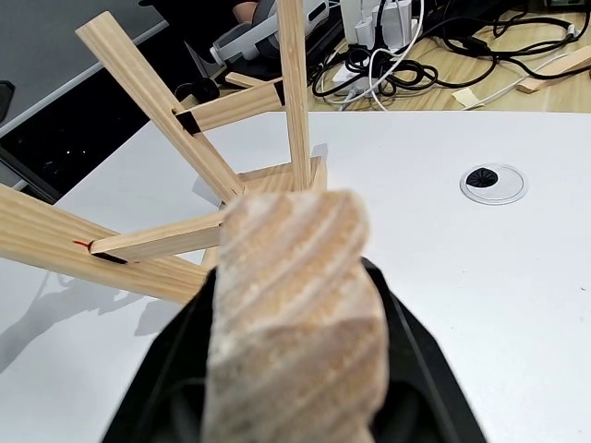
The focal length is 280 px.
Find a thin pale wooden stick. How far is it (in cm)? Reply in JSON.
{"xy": [102, 34], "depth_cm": 22.0}
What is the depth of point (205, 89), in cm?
67.3
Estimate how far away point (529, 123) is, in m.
0.316
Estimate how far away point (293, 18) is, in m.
0.205
